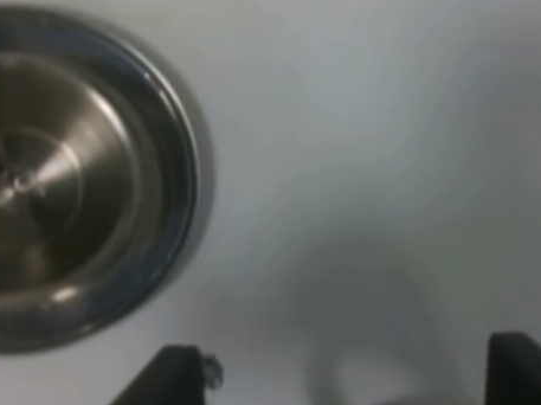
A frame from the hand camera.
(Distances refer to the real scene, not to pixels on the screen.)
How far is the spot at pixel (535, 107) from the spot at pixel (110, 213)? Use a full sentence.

The straight-line distance between the spot at pixel (535, 107) and the spot at pixel (110, 213) is 5.9 in.

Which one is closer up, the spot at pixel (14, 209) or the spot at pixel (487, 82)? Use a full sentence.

Out of the spot at pixel (14, 209) and the spot at pixel (487, 82), closest to the camera is the spot at pixel (14, 209).

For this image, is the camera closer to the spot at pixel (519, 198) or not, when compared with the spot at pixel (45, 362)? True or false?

False

